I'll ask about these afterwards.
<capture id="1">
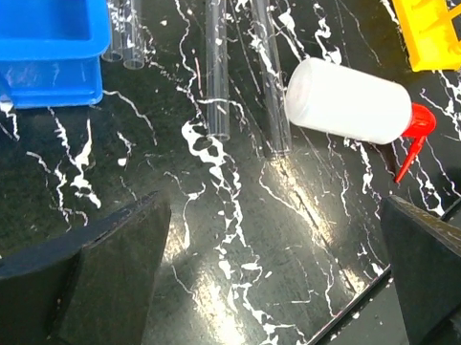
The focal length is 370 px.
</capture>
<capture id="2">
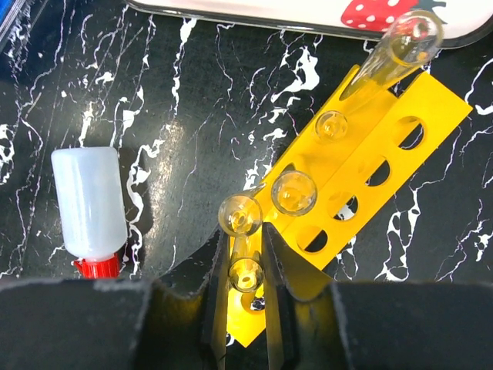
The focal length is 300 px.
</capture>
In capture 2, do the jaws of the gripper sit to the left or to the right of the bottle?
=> right
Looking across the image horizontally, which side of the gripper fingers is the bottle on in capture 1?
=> right
